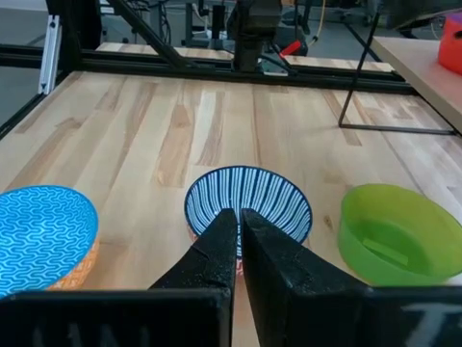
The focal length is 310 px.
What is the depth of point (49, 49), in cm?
58.3
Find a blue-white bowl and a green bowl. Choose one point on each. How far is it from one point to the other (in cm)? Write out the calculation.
Blue-white bowl: at (233, 187), depth ≈ 33.1 cm
Green bowl: at (404, 245), depth ≈ 33.0 cm
Gap across the image ≈ 19.2 cm
Depth gap = 33.1 − 33.0 = 0.1 cm
Distance = √(gap across the image² + depth gap²) = √(19.2² + 0.1²) = 19.2 cm
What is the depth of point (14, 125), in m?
0.475
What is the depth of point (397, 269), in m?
0.256
